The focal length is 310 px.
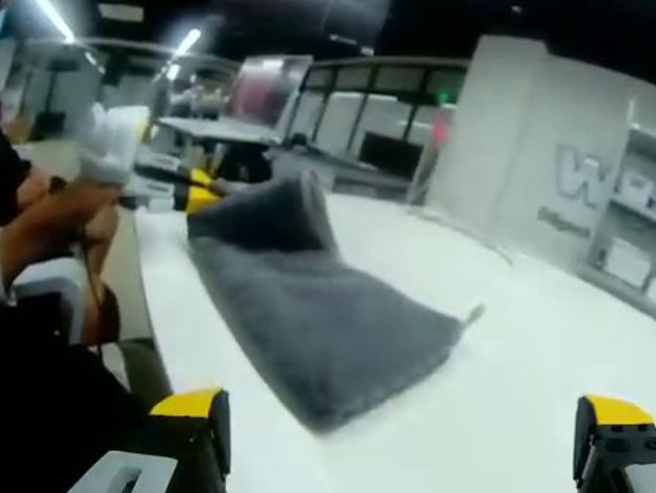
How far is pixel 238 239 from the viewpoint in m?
0.354

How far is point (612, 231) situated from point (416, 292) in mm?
2556

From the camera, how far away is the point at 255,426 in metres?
0.168

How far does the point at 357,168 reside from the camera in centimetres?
249.7

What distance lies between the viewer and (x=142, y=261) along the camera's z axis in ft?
1.026

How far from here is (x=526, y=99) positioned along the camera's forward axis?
2.122 meters

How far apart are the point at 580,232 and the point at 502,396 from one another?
2648 millimetres

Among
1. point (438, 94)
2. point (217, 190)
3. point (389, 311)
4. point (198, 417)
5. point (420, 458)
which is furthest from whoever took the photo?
point (438, 94)

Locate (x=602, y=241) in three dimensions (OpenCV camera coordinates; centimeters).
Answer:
(210.4, -6.1, 171.7)

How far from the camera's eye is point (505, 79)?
7.364 feet

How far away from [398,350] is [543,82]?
3136 millimetres

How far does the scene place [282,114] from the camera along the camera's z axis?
77.0cm

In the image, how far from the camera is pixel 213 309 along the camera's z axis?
10.73 inches

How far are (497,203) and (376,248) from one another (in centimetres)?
239.9

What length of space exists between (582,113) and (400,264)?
9.105 ft

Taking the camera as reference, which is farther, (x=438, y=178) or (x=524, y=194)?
(x=438, y=178)

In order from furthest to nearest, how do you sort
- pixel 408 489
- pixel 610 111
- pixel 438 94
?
pixel 438 94 > pixel 610 111 > pixel 408 489

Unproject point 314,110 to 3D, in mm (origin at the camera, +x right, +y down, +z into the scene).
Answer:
(-323, -2348, 5040)

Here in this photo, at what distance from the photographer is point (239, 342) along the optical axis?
24.2 cm

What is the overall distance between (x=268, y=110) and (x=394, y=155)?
266.3 centimetres

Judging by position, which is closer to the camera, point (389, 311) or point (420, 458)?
point (420, 458)

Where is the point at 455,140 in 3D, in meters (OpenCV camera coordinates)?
(1.180, -1.032, 2.672)

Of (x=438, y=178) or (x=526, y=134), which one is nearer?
(x=526, y=134)
